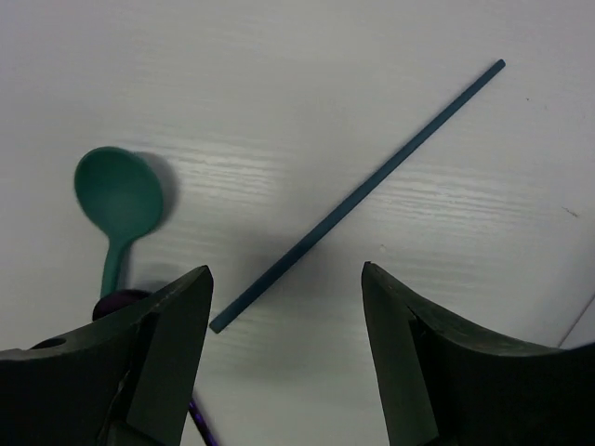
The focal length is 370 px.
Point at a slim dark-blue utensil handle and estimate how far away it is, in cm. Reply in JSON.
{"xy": [359, 191], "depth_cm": 18.1}
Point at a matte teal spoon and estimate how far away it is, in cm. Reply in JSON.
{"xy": [120, 195], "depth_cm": 17.3}
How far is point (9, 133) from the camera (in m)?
0.179
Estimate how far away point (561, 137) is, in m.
0.179
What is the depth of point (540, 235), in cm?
18.4
